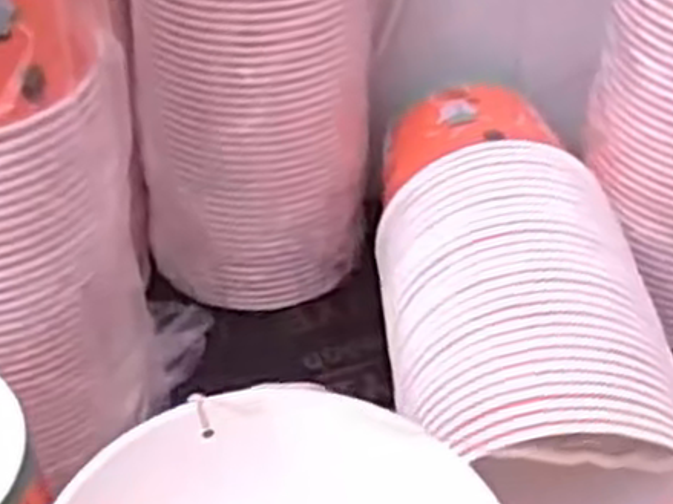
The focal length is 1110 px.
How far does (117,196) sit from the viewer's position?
2.013 ft

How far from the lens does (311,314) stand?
2.776 ft

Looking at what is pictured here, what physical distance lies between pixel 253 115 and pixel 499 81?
24.8 centimetres

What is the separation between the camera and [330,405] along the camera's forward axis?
1.406 ft

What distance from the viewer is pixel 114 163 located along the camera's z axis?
23.54 inches

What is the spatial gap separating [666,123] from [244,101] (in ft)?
0.898

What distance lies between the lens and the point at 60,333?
1.984ft

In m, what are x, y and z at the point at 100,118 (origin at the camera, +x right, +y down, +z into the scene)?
(-0.125, -0.071, 0.574)

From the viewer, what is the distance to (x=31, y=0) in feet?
1.645

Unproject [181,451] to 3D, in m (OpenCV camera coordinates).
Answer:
(-0.061, 0.077, 0.437)

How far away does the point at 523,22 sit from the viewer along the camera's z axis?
856 millimetres

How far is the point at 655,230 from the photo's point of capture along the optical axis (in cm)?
77.6

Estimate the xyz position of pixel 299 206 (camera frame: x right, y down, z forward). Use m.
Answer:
(-0.027, -0.033, 0.779)

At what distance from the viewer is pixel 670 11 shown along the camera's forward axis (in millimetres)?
695
